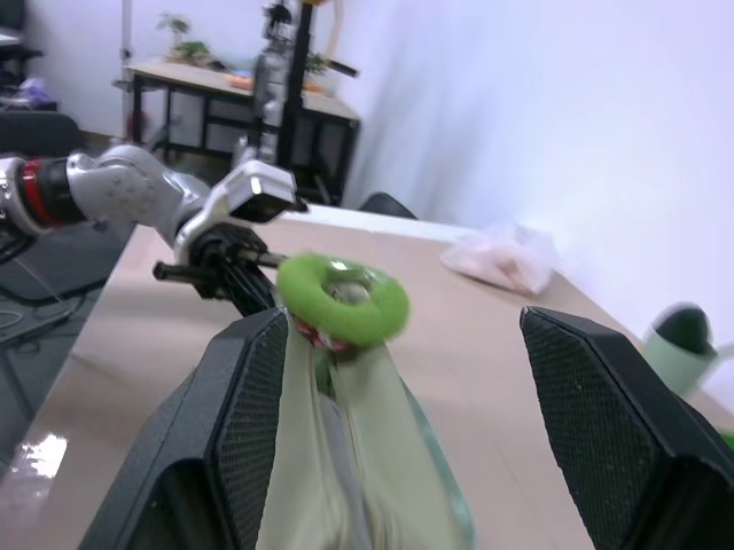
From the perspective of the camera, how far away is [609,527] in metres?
0.070

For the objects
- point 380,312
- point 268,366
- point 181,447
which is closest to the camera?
point 181,447

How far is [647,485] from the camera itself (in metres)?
0.061

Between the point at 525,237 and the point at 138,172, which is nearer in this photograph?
the point at 138,172

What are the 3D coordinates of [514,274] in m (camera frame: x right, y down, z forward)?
(0.253, -0.001, 0.757)

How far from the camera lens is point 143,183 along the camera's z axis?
376 mm

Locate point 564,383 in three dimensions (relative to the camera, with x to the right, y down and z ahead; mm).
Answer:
(38, 20, 84)

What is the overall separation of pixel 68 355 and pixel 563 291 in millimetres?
752

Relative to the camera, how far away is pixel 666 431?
6.1 centimetres

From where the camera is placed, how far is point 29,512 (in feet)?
0.874

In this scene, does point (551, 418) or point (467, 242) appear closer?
point (551, 418)

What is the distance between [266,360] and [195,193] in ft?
1.119

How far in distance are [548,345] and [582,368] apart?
15 mm

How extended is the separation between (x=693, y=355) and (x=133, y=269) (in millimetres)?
630

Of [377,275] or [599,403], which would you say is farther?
[377,275]

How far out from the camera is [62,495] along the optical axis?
0.280 meters

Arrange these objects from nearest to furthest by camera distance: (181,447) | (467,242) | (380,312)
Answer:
(181,447) → (380,312) → (467,242)

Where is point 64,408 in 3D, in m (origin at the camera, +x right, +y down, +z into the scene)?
(-0.225, 0.101, 0.337)

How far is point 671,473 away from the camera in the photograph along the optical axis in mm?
59

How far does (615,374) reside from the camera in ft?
0.230

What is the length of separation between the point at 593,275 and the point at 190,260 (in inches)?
28.53

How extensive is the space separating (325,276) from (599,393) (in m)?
0.209

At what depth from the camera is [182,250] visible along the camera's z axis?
0.351m
